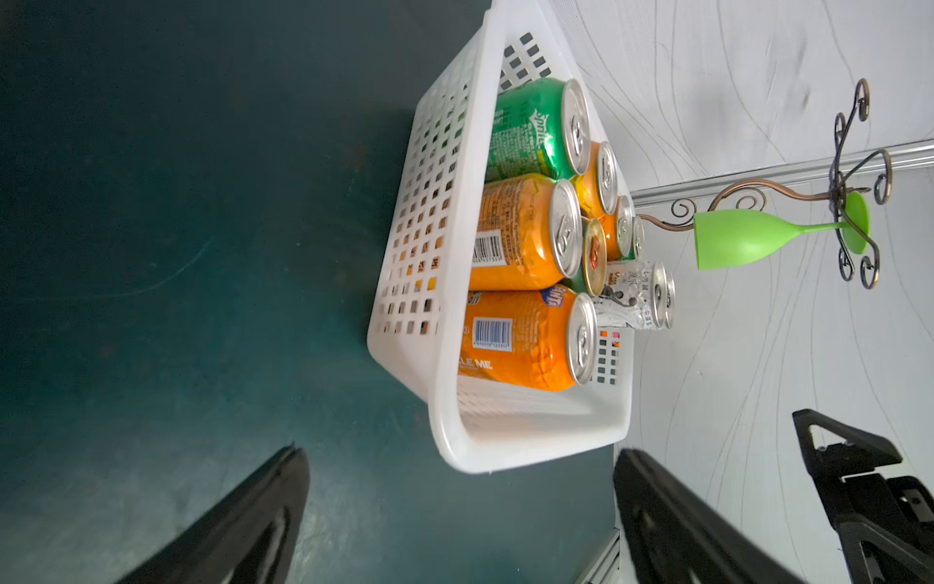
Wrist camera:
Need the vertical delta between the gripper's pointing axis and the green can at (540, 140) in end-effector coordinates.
7.1 cm up
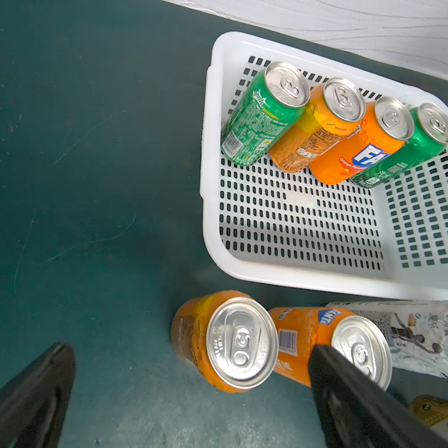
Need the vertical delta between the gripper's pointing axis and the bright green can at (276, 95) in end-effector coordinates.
7.6 cm up
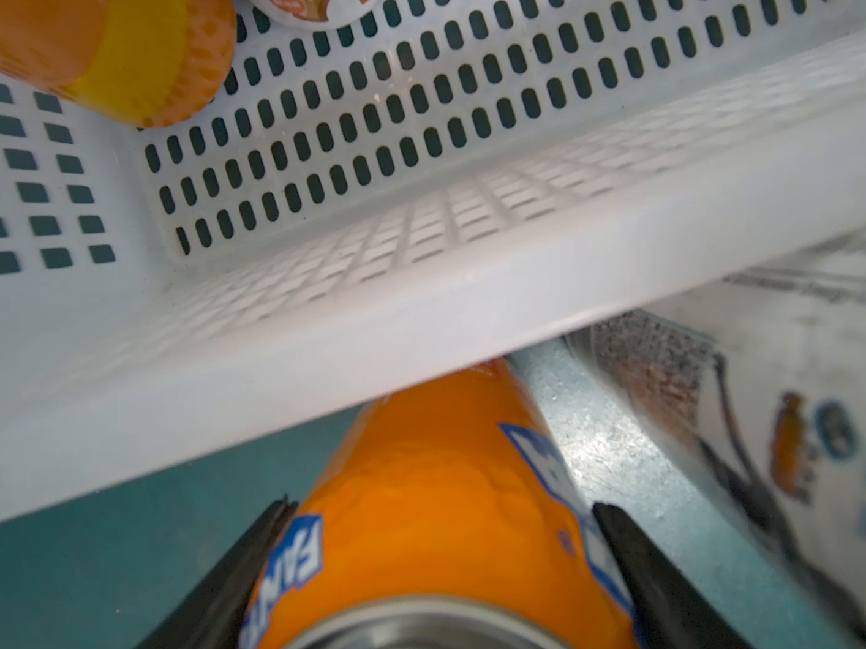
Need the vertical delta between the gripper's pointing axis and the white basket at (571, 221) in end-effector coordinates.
7.1 cm up
